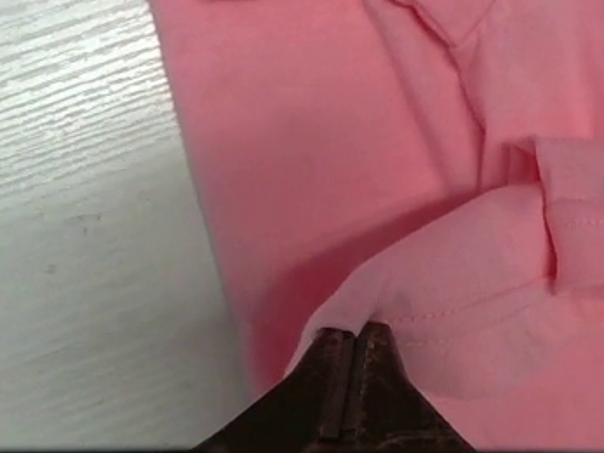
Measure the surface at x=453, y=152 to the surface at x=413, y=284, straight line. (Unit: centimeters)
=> 7.3 cm
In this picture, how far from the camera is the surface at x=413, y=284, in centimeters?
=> 15.7 cm
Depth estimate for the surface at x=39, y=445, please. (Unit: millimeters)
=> 208 mm
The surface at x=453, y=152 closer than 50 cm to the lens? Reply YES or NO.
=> YES
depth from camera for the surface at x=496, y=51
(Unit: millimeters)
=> 206 mm
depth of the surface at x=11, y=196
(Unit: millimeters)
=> 198 mm
